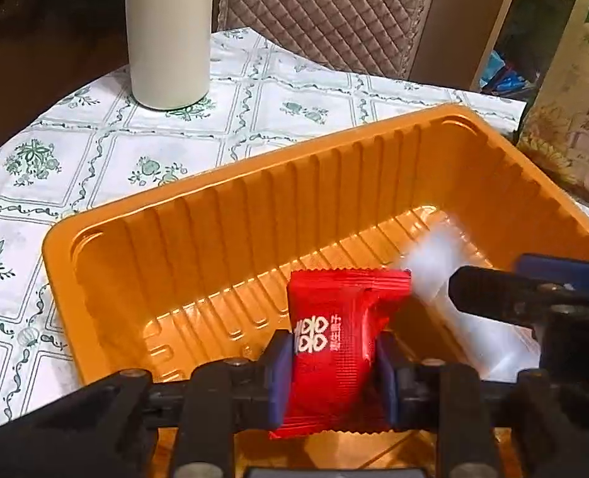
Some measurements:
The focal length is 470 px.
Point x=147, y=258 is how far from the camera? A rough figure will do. approx. 23 centimeters
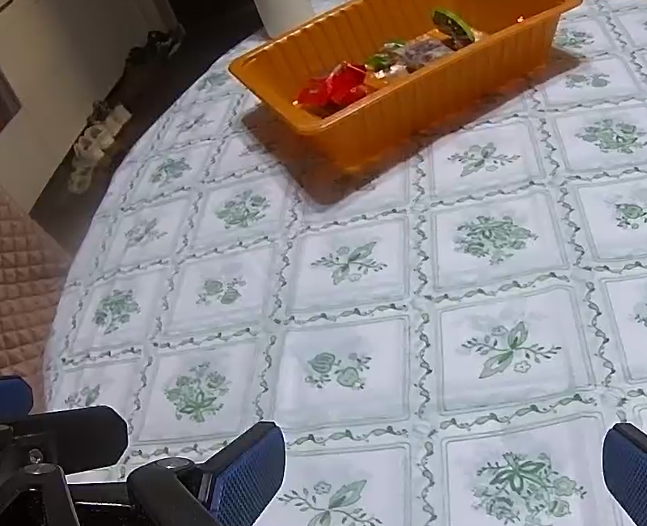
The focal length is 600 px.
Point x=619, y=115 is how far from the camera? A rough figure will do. approx. 43 centimeters
